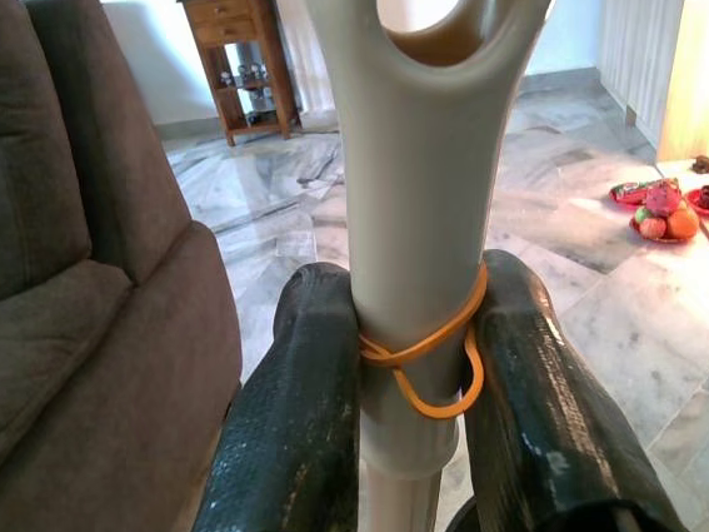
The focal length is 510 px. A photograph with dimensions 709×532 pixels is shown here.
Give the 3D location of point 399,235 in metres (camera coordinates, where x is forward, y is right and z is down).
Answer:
(0.068, 0.006, -0.004)

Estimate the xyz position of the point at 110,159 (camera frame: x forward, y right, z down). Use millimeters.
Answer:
(794, -375, -164)

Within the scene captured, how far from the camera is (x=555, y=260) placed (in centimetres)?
135.8

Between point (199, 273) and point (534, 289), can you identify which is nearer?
point (534, 289)

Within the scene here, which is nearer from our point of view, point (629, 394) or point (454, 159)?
point (454, 159)

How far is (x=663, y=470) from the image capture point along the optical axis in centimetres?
84.9

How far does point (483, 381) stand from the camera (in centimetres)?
7.3

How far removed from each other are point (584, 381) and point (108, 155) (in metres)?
0.854

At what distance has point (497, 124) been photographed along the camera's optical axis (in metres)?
0.063

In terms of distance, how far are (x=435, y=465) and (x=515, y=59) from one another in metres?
0.082

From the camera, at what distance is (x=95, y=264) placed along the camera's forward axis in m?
0.763

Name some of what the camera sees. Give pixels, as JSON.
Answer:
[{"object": "orange rubber band", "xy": [438, 336]}]

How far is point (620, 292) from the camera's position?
1.212 meters

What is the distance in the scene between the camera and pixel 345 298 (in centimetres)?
7.9

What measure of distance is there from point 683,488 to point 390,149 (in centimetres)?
100.1

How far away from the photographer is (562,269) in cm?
132.3

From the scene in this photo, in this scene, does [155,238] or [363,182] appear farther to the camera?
[155,238]
